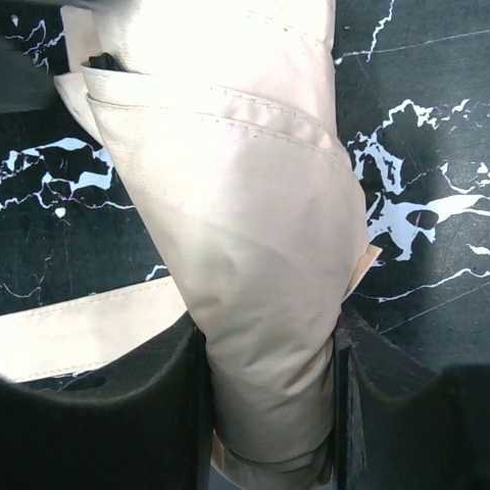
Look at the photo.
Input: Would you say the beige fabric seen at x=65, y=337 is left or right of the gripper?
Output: left
